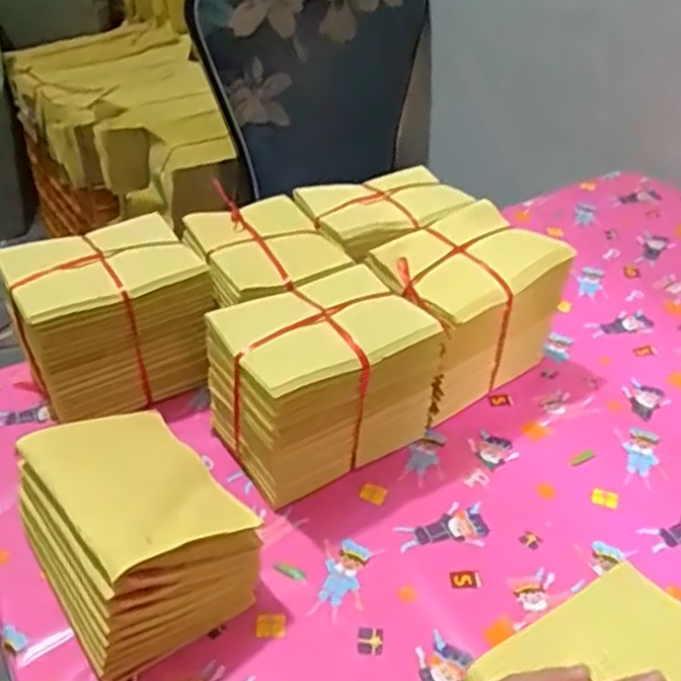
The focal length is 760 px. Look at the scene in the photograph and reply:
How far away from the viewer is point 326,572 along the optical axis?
1.918 feet

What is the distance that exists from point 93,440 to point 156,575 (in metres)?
0.133

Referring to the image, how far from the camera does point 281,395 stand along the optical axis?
0.557m

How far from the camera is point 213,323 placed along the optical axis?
0.624m

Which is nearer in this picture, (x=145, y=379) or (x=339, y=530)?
(x=339, y=530)

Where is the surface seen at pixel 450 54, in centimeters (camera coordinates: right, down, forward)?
(25.3, -66.0, 174.7)

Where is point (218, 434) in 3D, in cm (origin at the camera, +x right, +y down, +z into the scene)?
(-11.4, 8.8, 70.5)

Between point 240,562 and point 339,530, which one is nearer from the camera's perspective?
point 240,562

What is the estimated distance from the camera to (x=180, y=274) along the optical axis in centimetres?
68.5

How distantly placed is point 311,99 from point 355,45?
0.122 metres

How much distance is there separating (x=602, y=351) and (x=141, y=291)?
48.0 centimetres

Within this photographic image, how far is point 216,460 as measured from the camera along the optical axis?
701mm

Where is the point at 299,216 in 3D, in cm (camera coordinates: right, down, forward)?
(-4.3, -12.9, 78.3)

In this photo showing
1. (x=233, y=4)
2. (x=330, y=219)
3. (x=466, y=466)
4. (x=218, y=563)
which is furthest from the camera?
(x=233, y=4)

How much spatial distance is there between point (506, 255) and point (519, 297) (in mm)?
42

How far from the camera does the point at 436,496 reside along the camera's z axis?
0.647 meters

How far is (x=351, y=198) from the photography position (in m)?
0.789

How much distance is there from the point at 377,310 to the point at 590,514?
0.807 ft

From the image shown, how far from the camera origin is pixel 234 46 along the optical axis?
4.188ft

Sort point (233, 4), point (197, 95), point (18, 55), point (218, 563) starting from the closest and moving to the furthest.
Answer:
point (218, 563), point (233, 4), point (197, 95), point (18, 55)

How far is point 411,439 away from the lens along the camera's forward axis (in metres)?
0.690

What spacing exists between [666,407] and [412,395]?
27.0 cm

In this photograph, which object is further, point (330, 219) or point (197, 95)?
point (197, 95)
